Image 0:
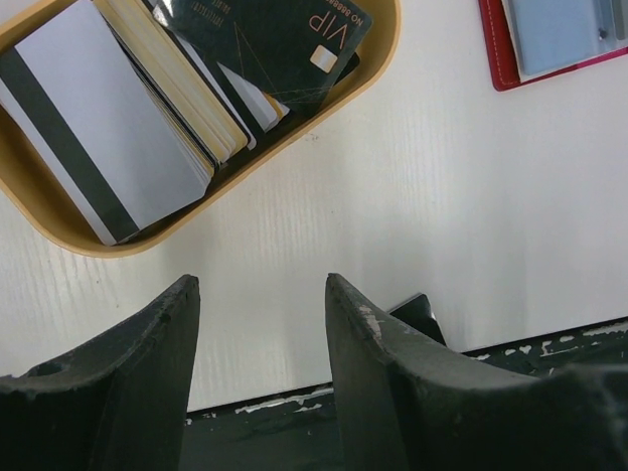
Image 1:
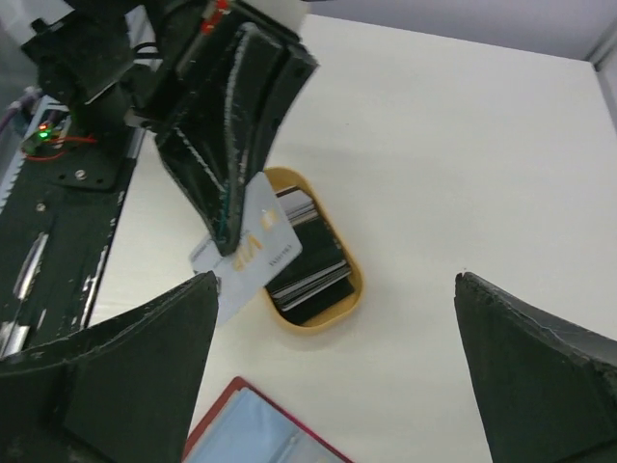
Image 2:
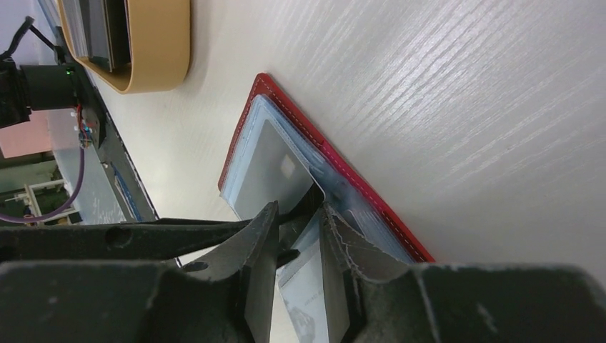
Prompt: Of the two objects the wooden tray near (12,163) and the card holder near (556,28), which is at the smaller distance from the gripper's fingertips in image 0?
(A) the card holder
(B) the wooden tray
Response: B

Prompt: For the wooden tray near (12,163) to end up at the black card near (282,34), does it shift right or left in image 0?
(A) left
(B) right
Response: B

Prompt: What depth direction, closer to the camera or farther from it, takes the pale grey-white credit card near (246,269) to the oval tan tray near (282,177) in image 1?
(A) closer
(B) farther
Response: B

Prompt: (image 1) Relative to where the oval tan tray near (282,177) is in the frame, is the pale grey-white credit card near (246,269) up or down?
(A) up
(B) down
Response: B

